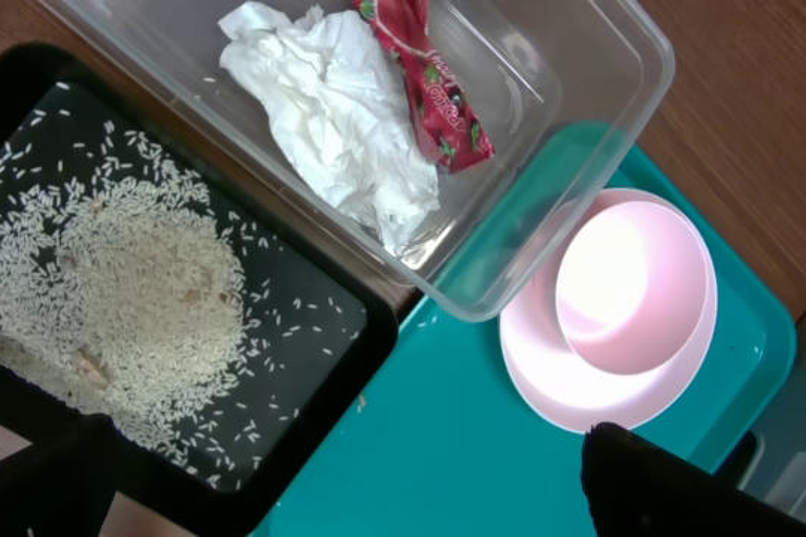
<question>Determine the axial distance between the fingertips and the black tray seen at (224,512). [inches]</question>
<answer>6.0</answer>
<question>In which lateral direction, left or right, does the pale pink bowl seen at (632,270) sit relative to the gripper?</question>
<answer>right</answer>
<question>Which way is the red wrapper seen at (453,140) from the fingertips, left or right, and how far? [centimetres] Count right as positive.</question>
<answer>5.9</answer>
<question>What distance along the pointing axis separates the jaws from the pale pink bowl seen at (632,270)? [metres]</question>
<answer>0.268</answer>
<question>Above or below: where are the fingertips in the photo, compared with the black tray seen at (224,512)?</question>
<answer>above</answer>
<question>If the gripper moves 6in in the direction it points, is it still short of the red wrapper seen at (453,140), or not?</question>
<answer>yes</answer>
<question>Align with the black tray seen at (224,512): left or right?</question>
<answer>left</answer>
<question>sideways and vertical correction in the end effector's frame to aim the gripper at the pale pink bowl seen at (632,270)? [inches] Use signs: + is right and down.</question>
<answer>8.6, 3.7</answer>
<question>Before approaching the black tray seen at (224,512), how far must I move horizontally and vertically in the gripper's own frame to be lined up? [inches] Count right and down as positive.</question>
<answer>-3.5, 8.8</answer>
